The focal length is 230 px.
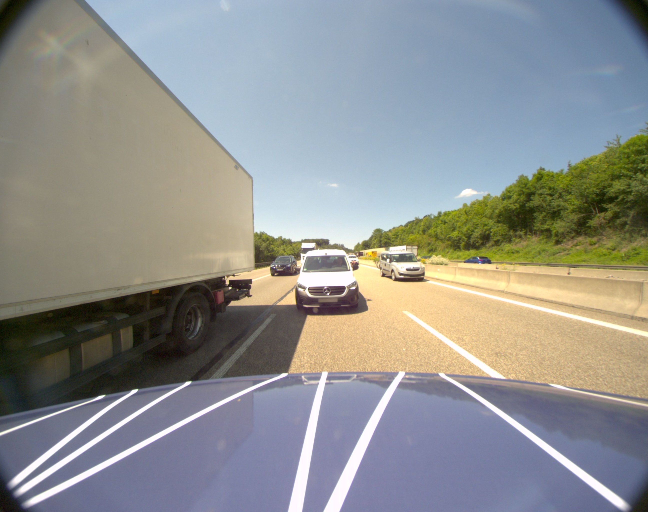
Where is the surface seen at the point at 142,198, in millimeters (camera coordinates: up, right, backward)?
(729, -2209, -2750)

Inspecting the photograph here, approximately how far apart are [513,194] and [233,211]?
56.8 meters

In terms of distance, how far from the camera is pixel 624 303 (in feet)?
16.7

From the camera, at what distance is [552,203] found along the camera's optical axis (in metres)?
36.6

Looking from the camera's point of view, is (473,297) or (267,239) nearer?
(473,297)

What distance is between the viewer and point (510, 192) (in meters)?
45.8

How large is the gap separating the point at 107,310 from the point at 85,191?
1.14m

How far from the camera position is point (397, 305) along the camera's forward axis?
7540 millimetres

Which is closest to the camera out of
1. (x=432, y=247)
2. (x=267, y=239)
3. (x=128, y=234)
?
(x=128, y=234)

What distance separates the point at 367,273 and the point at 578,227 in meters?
39.3

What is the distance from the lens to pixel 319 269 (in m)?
8.76

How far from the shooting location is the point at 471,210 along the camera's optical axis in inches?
2393

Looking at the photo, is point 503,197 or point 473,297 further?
point 503,197

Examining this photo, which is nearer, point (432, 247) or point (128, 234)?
point (128, 234)

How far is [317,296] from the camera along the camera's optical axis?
5881 mm

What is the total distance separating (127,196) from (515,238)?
55.1 m

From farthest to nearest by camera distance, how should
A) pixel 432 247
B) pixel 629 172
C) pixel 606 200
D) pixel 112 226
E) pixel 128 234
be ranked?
1. pixel 432 247
2. pixel 606 200
3. pixel 629 172
4. pixel 128 234
5. pixel 112 226

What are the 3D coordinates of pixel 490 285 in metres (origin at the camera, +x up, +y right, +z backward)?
(-1.09, 6.76, -9.34)

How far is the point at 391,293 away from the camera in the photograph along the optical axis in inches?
387

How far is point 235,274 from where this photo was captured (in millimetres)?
5426

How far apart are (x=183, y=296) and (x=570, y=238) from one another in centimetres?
4974

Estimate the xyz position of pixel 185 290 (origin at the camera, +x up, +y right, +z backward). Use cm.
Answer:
(-49, -215, -351)

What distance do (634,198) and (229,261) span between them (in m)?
43.0
